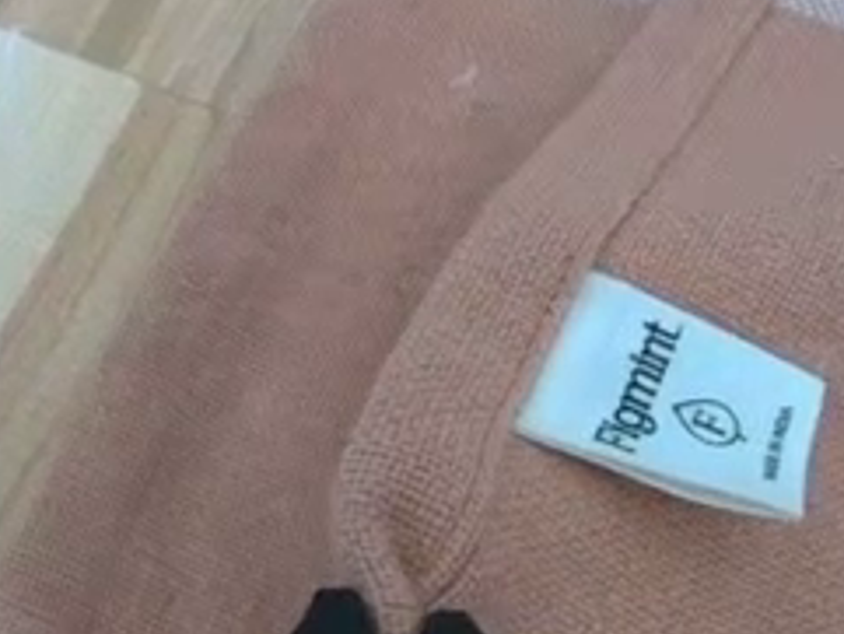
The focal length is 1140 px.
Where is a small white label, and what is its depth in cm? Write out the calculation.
Location: (670, 401)
Endpoints: (553, 349), (808, 465)
Apparent span = sqrt((808 - 553)**2 + (465 - 349)**2) = 280 px
True span ~ 3.3 cm
Distance from the camera = focal length * true span / apparent span = 1140 * 3.3 / 280 = 13.4 cm
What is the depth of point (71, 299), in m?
0.165
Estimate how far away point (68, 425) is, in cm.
15.9
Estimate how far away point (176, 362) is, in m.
0.155
